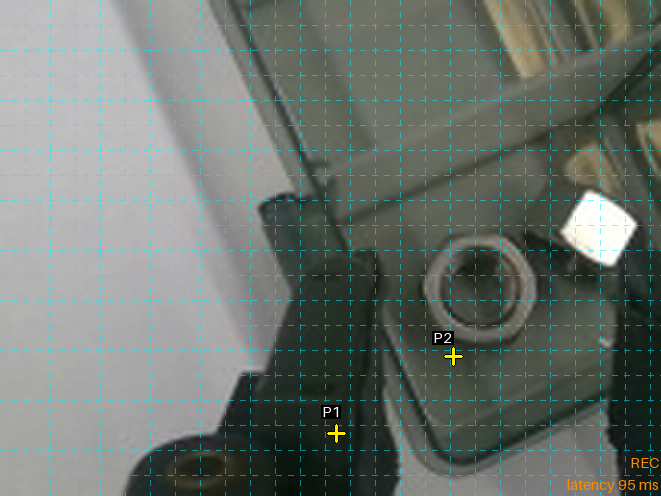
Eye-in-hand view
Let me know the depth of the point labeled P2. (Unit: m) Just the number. 0.17
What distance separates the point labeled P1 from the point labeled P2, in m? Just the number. 0.10
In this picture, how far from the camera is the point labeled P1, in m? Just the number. 0.07
